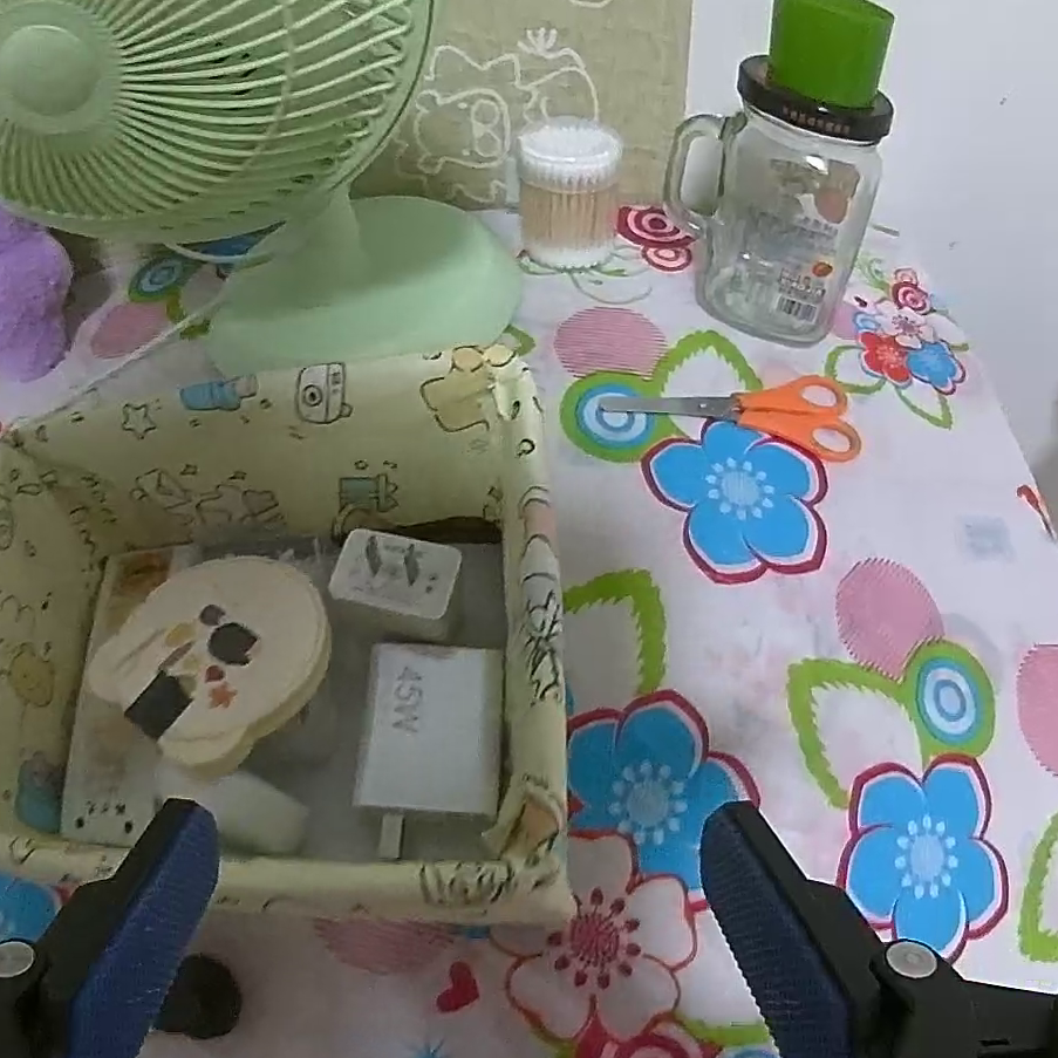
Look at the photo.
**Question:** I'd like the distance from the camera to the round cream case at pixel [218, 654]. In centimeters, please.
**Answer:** 21.6 cm

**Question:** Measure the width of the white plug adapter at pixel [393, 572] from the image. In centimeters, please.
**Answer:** 4.1 cm

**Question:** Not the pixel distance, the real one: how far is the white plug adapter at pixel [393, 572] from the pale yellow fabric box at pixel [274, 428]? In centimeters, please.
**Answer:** 6.2 cm

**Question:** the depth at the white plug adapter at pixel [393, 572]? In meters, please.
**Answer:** 0.232 m

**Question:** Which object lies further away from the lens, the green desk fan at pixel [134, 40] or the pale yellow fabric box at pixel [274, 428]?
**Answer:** the pale yellow fabric box

